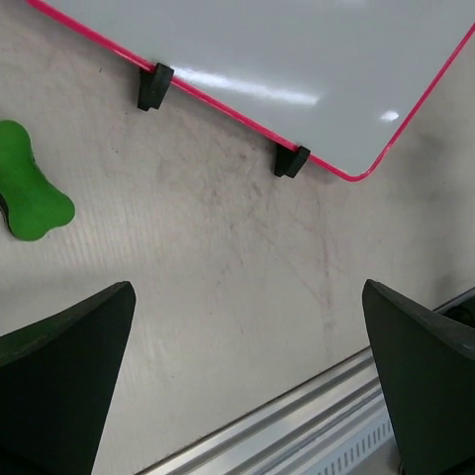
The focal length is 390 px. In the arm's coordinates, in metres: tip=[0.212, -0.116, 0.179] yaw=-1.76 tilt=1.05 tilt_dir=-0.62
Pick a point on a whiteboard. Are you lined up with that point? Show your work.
Whiteboard: pixel (279, 50)
Where the gripper would land if lowered vertically: (111, 269)
Gap right in the picture ~ 0.107 m
Gap up in the picture ~ 0.171 m
Picture right, in the arm's axes = (cos(yaw), sin(yaw)) = (cos(-1.76), sin(-1.76)) = (-0.188, -0.982)
Picture up, in the arm's axes = (-sin(yaw), cos(yaw)) = (0.982, -0.188)
Move = gap right * picture right + gap up * picture up = 0.107 * (-0.188, -0.982) + 0.171 * (0.982, -0.188) = (0.148, -0.137) m
Goal = tip + move = (0.212, -0.116) + (0.148, -0.137) = (0.360, -0.253) m
Distance to move = sqrt(0.148**2 + (-0.137)**2) = 0.202 m
Lined up (within 0.02 m)? 0.202 >= 0.02, so no
